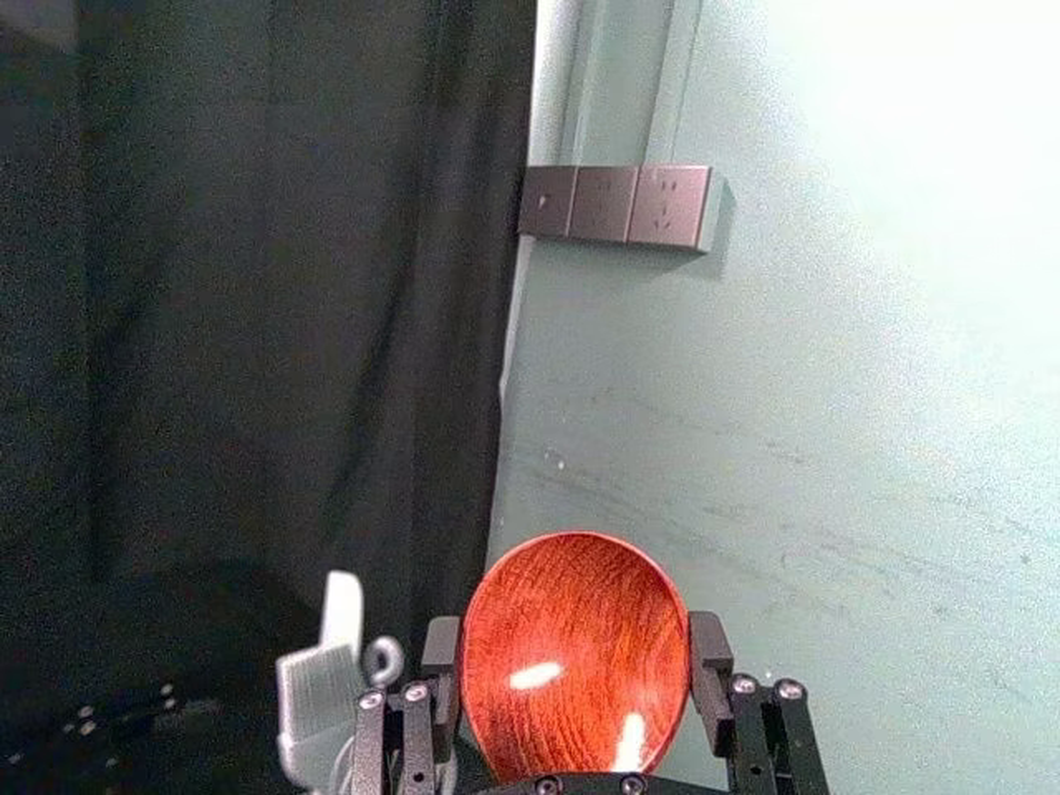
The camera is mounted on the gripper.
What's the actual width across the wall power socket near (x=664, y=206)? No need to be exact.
9 centimetres
